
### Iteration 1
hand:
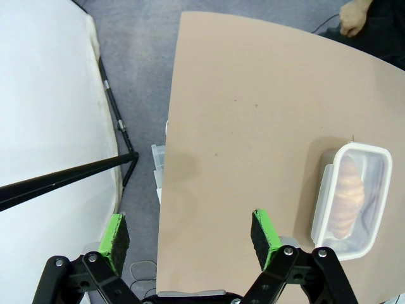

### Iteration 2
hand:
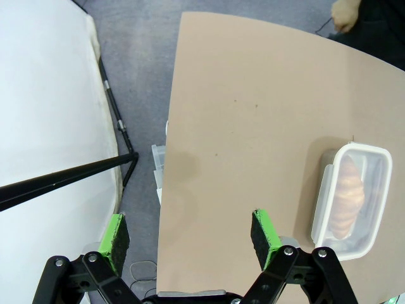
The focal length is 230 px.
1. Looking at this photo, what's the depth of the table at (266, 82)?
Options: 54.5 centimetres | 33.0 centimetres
33.0 centimetres
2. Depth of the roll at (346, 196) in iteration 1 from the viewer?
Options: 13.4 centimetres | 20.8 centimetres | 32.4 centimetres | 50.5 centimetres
32.4 centimetres
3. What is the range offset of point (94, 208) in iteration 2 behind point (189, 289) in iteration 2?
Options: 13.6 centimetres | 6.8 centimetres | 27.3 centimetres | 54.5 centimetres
54.5 centimetres
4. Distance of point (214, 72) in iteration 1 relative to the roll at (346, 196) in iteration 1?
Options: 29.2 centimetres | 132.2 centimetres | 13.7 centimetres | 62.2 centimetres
29.2 centimetres
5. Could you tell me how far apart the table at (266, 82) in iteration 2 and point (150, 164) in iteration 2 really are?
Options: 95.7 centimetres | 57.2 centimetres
95.7 centimetres
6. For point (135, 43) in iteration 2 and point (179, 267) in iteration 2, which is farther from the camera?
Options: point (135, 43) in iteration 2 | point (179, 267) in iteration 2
point (135, 43) in iteration 2
